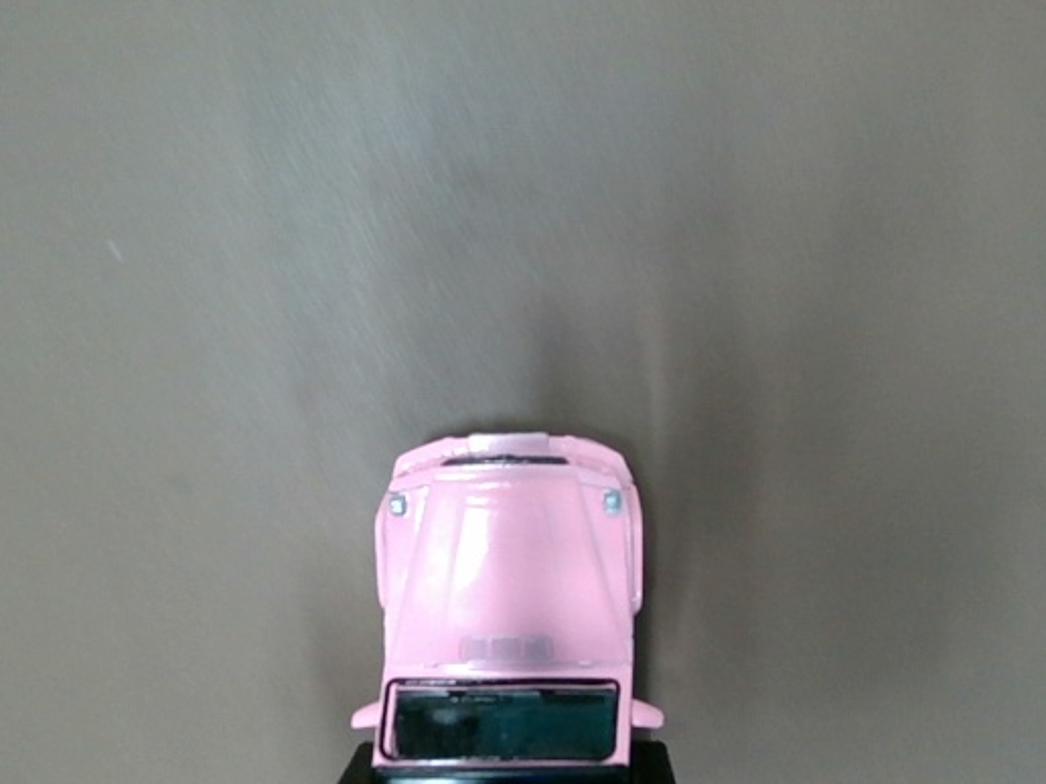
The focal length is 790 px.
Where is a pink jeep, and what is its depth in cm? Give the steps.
Pixel: (509, 535)
Endpoints: (503, 434), (508, 764)
Apparent size = √((508 − 503)² + (764 − 434)²) = 330 px
Actual size ≈ 5.8 cm
Depth = focal length × actual size ÷ apparent size = 790 × 5.8 ÷ 330 = 13.9 cm
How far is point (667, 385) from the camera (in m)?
0.156
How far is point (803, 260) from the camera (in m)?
0.153
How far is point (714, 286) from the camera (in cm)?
15.4
